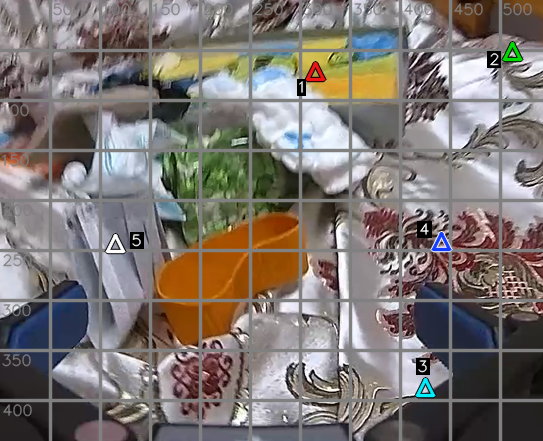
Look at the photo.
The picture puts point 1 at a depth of 24.0 inches.
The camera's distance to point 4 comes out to 13.9 inches.
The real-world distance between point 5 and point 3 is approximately 7.1 inches.
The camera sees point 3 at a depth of 9.8 inches.
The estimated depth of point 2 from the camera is 17.9 inches.
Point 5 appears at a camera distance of 10.5 inches.
